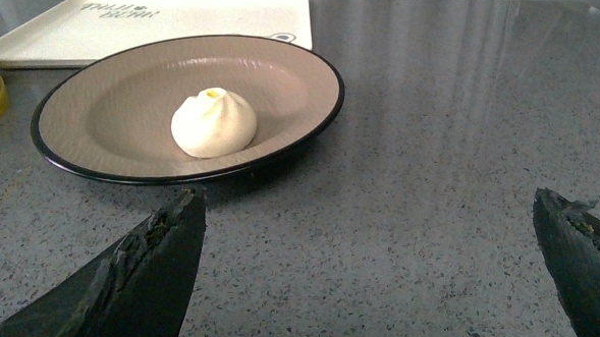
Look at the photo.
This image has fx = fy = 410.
The straight-line distance between the gripper tips and the beige-brown plate seen at x=100, y=126 is 25.4cm.
